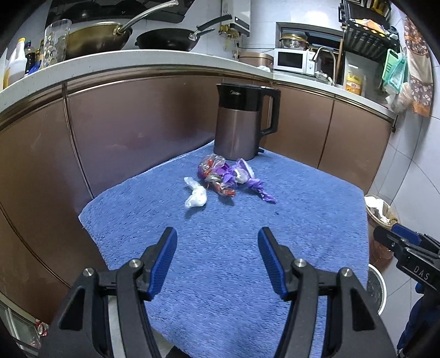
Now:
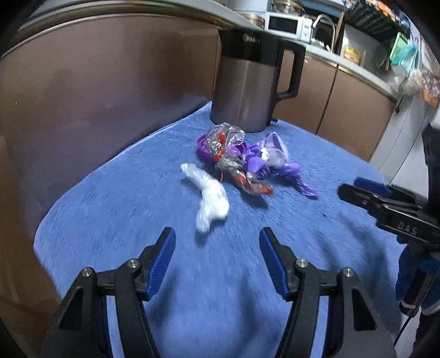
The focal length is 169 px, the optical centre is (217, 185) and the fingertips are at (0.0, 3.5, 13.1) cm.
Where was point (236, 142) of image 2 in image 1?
[219, 165]
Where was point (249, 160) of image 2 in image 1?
[224, 176]
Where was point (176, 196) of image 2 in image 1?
[179, 195]
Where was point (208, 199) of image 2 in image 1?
[193, 195]
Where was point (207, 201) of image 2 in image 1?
[193, 195]
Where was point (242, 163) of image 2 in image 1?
[221, 178]
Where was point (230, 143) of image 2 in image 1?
[215, 166]
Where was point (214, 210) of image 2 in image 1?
[196, 200]
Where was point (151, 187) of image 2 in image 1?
[165, 190]
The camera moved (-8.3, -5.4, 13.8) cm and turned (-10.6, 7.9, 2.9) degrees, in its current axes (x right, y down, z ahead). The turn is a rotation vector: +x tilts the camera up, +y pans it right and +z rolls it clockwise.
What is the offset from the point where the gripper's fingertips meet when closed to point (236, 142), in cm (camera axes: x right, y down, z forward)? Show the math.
In image 1: (219, 165)
Lens distortion: small
Without the rotation = (219, 165) rotated by (10.6, -7.9, -2.9) degrees = (193, 132)
Parallax in x = 193 - 236 = -43 px
Pixels from centre = 193 - 217 = -24 px
Depth = (focal length · move right - pixels from centre · move ahead) / parallax = (169 · (-8.3) - (-24) · 13.8) / (-43) = (-1402.7 - (-331.2)) / (-43) = -1071.5 / (-43) = 24.9 cm
Right of the camera ≈ 2.8 cm
Down from the camera ≈ -6.5 cm
From the fingertips = (right, down, depth) - fingertips = (2.8, -6.5, 24.9) - (0.0, 3.5, 13.1) = (2.8, -10.0, 11.8) cm
Would the fingertips close on that exact spot? no
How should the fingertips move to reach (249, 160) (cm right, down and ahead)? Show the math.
In image 1: (224, 176)
Lens distortion: small
Without the rotation = (224, 176) rotated by (10.6, -7.9, -2.9) degrees = (199, 144)
Parallax in x = 199 - 249 = -50 px
Pixels from centre = 199 - 217 = -18 px
Depth = (focal length · move right - pixels from centre · move ahead) / parallax = (169 · (-8.3) - (-18) · 13.8) / (-50) = (-1402.7 - (-248.4)) / (-50) = -1154.3 / (-50) = 23.1 cm
Right of the camera = (x - centre x) · depth / focal length = (249 - 217) · 23.1 / 169 = 4.4 cm
Down from the camera = (y - centre y) · depth / focal length = (160 - 185) · 23.1 / 169 = -3.4 cm
From the fingertips = (right, down, depth) - fingertips = (4.4, -3.4, 23.1) - (0.0, 3.5, 13.1) = (4.4, -6.9, 10.0) cm
Would the fingertips close on that exact spot? no
